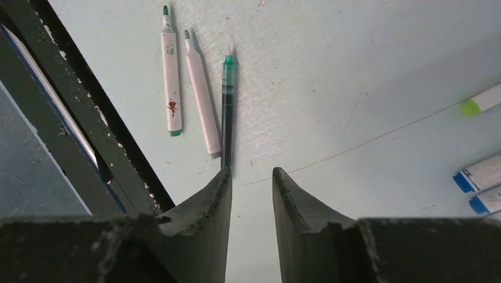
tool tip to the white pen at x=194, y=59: 11.6 cm
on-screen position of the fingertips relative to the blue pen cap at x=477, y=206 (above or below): above
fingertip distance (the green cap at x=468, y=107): 14.2 cm
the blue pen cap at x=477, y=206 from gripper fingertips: 16.0 cm
